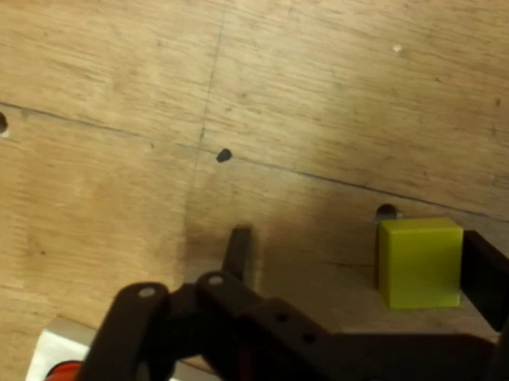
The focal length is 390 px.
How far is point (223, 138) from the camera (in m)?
0.151
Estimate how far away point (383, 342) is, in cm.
9.3
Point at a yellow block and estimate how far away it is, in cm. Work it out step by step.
Location: (422, 264)
Edge pixels: (419, 218), (419, 308)
Span in the image = 308 − 218 = 90 px
Real span ≈ 3.5 cm
Distance from the camera = focal length × real span ÷ span in the image = 390 × 3.5 ÷ 90 = 15.2 cm
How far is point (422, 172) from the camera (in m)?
0.153
